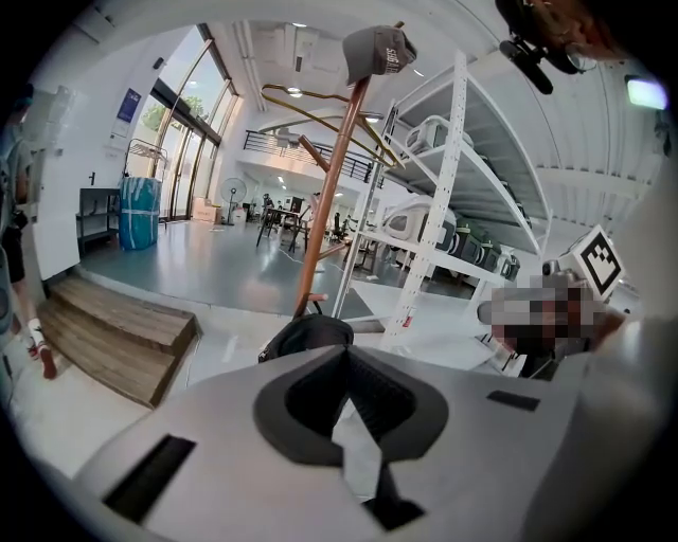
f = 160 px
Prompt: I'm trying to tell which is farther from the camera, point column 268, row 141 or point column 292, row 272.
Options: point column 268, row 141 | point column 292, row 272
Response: point column 268, row 141

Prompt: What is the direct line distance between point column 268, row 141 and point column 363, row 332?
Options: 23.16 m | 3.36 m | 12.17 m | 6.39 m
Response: 6.39 m

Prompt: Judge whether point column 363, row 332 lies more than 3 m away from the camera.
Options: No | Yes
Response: No

